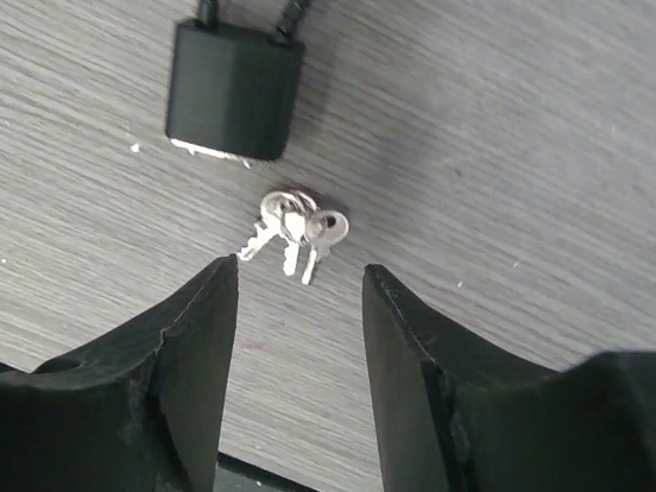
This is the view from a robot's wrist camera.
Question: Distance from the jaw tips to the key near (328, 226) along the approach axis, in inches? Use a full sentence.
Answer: The axial distance from the jaws to the key near (328, 226) is 0.9 inches.

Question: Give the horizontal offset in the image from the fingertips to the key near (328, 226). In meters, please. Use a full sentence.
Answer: For the fingers to line up with the key near (328, 226), the hand should shift 0.011 meters to the right.

